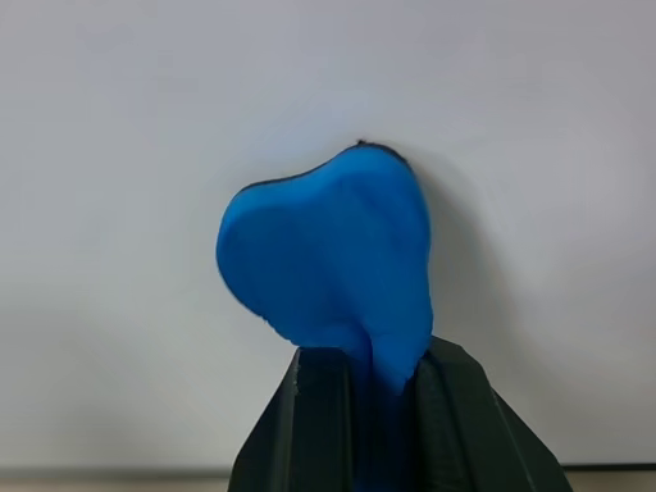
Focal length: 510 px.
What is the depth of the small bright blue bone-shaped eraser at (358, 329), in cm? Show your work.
Real size ≈ 5.3 cm
Endpoints: (298, 175), (414, 473)
Size in pixels = √((414 - 298)² + (473 - 175)²) = 320 px
Depth = focal length · real size / size in pixels = 510 · 5.3 / 320 = 8.4 cm
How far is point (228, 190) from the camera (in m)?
0.097
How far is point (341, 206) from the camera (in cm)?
8.1
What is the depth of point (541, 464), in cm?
6.4
